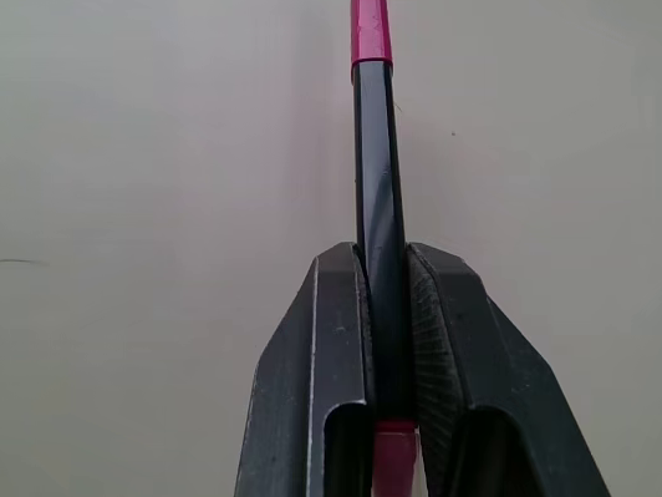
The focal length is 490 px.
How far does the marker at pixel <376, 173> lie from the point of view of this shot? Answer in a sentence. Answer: Measured from the camera, the marker at pixel <376, 173> is 3.8in away.
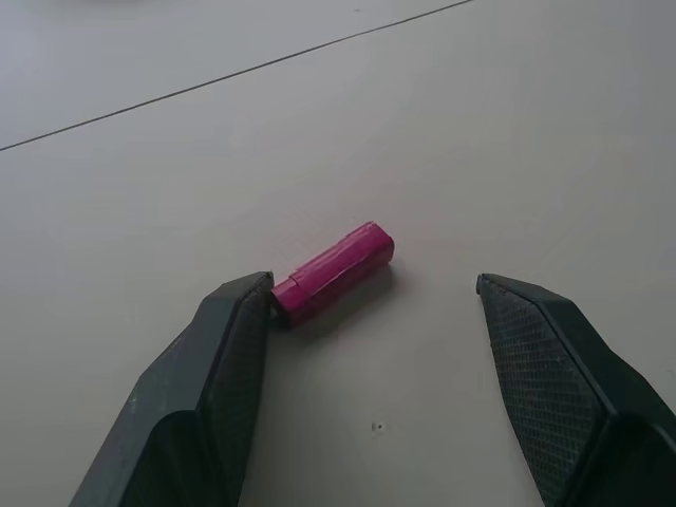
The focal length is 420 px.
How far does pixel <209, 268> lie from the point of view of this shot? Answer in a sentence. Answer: Measured from the camera, pixel <209, 268> is 4.3in away.
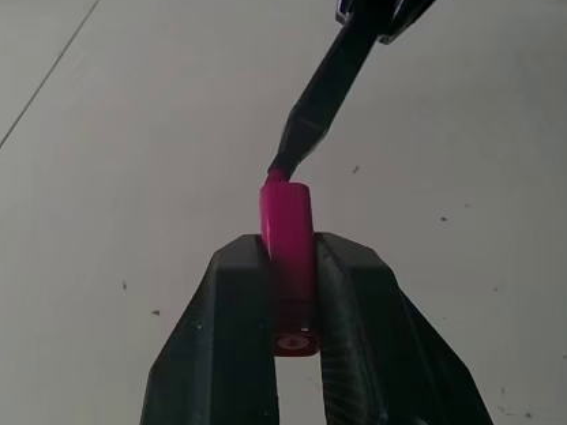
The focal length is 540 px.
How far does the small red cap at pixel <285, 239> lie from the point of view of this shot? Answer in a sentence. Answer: Measured from the camera, the small red cap at pixel <285, 239> is 3.7in away.
